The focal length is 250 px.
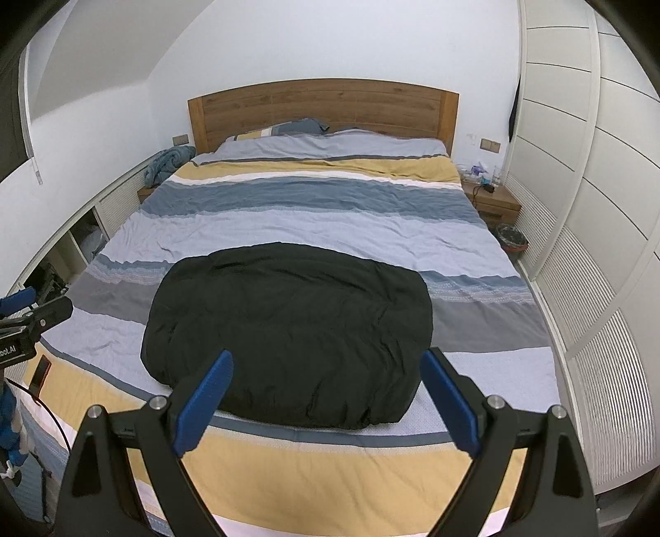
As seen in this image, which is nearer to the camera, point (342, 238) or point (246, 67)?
point (342, 238)

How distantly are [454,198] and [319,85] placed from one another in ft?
3.510

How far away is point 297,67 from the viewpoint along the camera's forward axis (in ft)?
3.863

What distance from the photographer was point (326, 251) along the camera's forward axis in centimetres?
51.1

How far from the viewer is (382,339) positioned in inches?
16.28

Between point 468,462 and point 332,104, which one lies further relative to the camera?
point 332,104

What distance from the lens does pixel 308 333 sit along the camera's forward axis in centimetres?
41.1

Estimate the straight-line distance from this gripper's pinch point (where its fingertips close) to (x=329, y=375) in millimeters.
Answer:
266

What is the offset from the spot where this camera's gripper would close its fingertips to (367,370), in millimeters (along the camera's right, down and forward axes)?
(61, 108, 247)

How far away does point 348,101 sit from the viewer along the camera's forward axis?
130.2cm

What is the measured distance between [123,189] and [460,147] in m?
2.492

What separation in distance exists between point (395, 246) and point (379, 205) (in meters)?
0.272

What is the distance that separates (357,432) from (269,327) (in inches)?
9.70

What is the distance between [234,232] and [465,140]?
160.5cm

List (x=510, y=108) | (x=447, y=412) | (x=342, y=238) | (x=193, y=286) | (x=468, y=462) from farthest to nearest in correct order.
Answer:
(x=510, y=108)
(x=342, y=238)
(x=193, y=286)
(x=468, y=462)
(x=447, y=412)

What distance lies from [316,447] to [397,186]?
1.087 metres

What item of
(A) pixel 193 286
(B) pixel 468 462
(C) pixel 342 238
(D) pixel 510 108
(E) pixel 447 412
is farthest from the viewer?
(D) pixel 510 108

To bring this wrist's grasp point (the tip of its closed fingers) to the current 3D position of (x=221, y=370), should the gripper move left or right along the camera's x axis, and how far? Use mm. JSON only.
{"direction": "left", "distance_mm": 46}

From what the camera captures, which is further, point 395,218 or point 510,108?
point 510,108

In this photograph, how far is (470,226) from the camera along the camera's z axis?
34.31 inches

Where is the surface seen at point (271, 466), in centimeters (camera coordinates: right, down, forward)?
(-9.8, 33.1, 34.6)

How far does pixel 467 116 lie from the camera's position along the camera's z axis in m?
1.254

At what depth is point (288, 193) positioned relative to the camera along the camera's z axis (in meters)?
1.047

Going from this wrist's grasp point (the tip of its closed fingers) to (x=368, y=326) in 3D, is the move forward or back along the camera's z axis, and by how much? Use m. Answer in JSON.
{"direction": "forward", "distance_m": 0.303}

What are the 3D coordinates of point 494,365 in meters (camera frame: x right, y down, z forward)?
(0.383, 0.200, 0.464)

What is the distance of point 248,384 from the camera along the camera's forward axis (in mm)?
366

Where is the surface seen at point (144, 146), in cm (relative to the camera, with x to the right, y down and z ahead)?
(-149.0, -107.0, 144.8)
